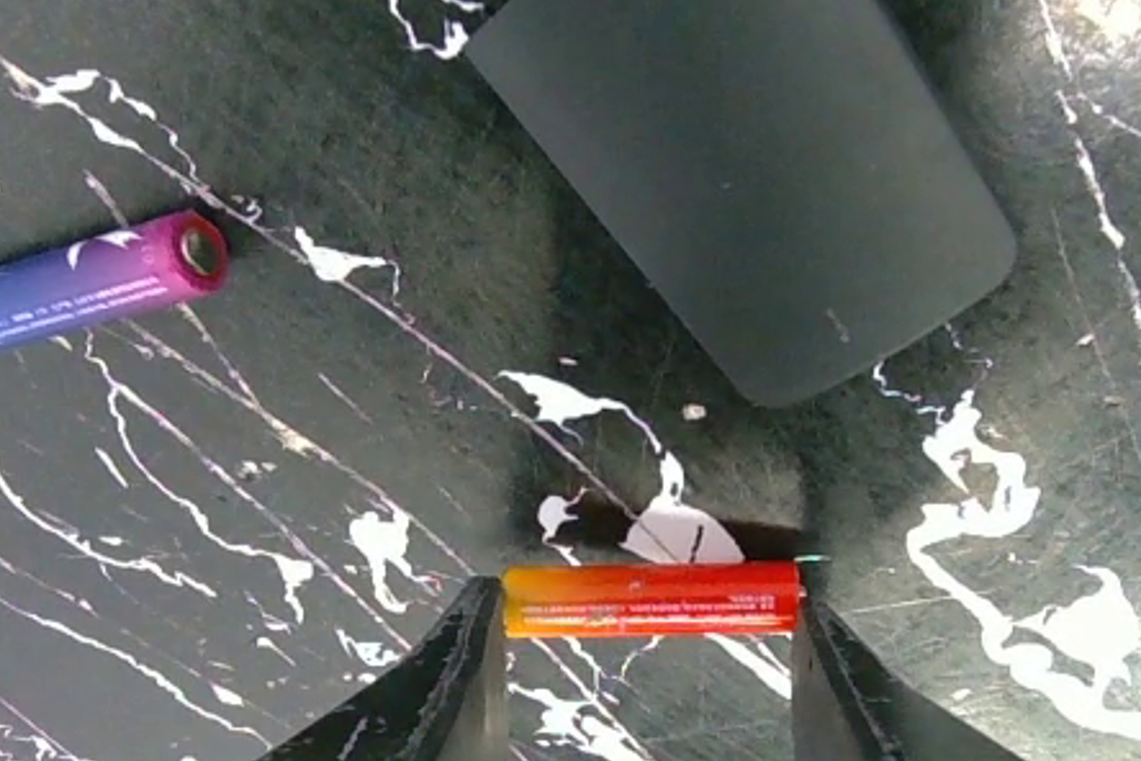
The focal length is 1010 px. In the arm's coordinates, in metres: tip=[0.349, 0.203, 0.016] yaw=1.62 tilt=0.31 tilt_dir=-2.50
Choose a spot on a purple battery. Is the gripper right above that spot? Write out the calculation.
Purple battery: pixel (155, 263)
Going straight down, the gripper lands at: (671, 635)
Error right in the image ≈ -0.062 m
Error up in the image ≈ 0.055 m
Image right, in the arm's axes = (cos(yaw), sin(yaw)) = (cos(1.62), sin(1.62)) = (-0.049, 0.999)
Image up, in the arm's axes = (-sin(yaw), cos(yaw)) = (-0.999, -0.049)
Move = error right * image right + error up * image up = -0.062 * (-0.049, 0.999) + 0.055 * (-0.999, -0.049) = (-0.052, -0.065) m
Goal = tip + move = (0.349, 0.203) + (-0.052, -0.065) = (0.297, 0.138) m
Length of the move = sqrt((-0.052)^2 + (-0.065)^2) = 0.083 m
Lined up (within 0.02 m)? 0.083 >= 0.02, so no
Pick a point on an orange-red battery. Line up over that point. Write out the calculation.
Orange-red battery: pixel (751, 597)
Going straight down, the gripper lands at: (671, 635)
Error right in the image ≈ 0.011 m
Error up in the image ≈ 0.005 m
Image right, in the arm's axes = (cos(yaw), sin(yaw)) = (cos(1.62), sin(1.62)) = (-0.049, 0.999)
Image up, in the arm's axes = (-sin(yaw), cos(yaw)) = (-0.999, -0.049)
Move = error right * image right + error up * image up = 0.011 * (-0.049, 0.999) + 0.005 * (-0.999, -0.049) = (-0.006, 0.011) m
Goal = tip + move = (0.349, 0.203) + (-0.006, 0.011) = (0.343, 0.214) m
Length of the move = sqrt((-0.006)^2 + 0.011^2) = 0.013 m
Lined up to begin with (within 0.02 m)? 0.013 < 0.02, so yes
